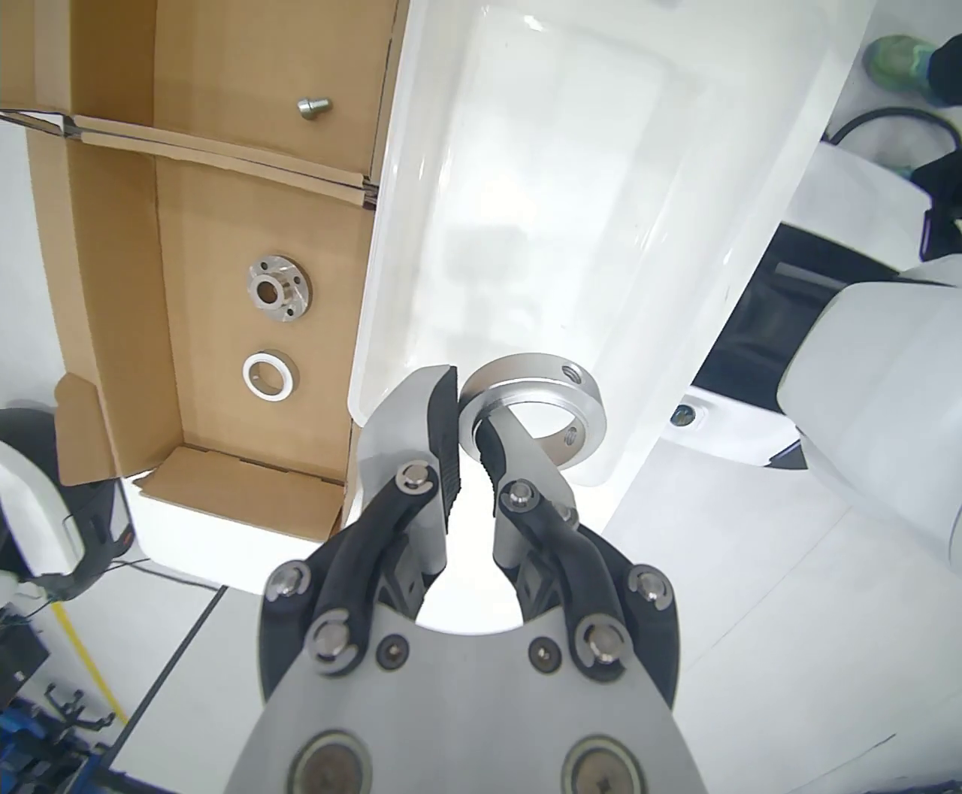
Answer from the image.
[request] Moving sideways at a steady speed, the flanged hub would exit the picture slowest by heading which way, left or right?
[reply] right
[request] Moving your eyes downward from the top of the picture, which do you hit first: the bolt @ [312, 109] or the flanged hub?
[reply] the bolt
